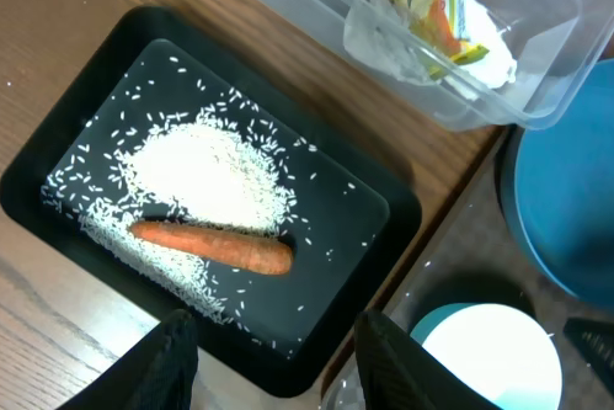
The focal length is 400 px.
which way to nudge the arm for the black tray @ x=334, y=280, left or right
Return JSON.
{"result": "right"}

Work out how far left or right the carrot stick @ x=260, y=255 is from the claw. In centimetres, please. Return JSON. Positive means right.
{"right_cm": -0.9}

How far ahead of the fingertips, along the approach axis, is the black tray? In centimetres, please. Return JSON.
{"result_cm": 19.7}

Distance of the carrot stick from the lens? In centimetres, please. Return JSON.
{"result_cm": 30.6}

